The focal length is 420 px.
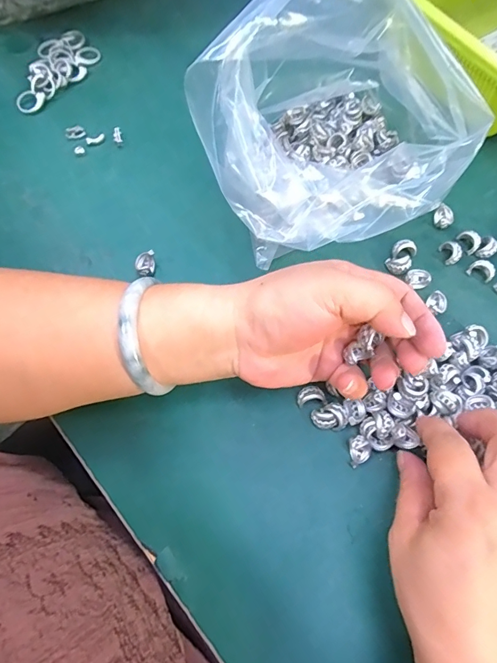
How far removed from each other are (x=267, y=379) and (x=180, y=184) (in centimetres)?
20.7

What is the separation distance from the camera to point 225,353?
0.224m

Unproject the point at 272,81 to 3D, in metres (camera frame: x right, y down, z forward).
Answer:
(0.018, -0.179, 0.298)

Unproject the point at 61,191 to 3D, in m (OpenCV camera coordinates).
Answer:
(-0.152, -0.114, 0.345)

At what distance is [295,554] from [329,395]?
0.319ft

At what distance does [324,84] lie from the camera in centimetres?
31.2

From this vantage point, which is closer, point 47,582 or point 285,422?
point 47,582

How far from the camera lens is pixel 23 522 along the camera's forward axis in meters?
0.192

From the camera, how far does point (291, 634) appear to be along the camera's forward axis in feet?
0.760

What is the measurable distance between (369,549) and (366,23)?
31.1 centimetres

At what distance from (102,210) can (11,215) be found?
0.072 metres

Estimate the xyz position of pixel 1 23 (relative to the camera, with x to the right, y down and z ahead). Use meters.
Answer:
(-0.244, -0.306, 0.421)

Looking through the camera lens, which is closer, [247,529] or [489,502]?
[489,502]

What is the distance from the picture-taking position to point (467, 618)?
0.567 feet

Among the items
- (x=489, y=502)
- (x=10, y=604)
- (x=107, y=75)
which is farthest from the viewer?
(x=107, y=75)

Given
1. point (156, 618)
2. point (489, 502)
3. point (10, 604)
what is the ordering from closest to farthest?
point (10, 604), point (489, 502), point (156, 618)

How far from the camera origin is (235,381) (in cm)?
28.5

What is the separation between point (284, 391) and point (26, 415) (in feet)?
0.528

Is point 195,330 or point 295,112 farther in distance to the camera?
point 295,112

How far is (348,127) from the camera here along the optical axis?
33.9cm

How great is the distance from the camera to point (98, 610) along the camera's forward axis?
0.181m

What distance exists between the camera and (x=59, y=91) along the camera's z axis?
0.388 meters

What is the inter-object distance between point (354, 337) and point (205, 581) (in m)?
0.165
